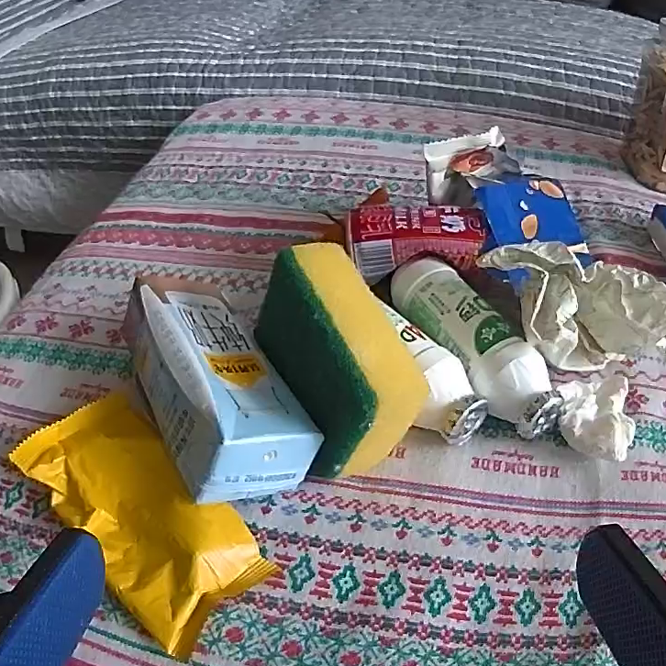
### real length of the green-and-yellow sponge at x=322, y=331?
That's around 0.095 meters.

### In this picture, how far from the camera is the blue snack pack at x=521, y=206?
0.303 meters from the camera.

